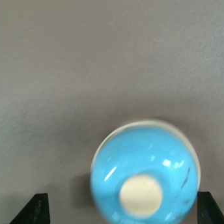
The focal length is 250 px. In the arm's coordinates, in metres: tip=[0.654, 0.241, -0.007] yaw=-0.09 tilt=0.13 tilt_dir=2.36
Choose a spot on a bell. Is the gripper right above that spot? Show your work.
Bell: at (144, 187)
Going straight down, the gripper lands at: (122, 196)
Error right in the picture ≈ 0.016 m
Error up in the picture ≈ 0.020 m
Picture right, in the arm's axes = (cos(yaw), sin(yaw)) = (cos(-0.09), sin(-0.09)) = (0.996, -0.090)
Picture up, in the arm's axes = (-sin(yaw), cos(yaw)) = (0.090, 0.996)
Move = error right × picture right + error up × picture up = 0.016 × (0.996, -0.090) + 0.020 × (0.090, 0.996) = (0.018, 0.018) m
Goal = tip + move = (0.654, 0.241) + (0.018, 0.018) = (0.672, 0.259) m
Distance to move = √(0.018² + 0.018²) = 0.025 m
Lined up (within 0.02 m)? 0.025 ≥ 0.02, so no
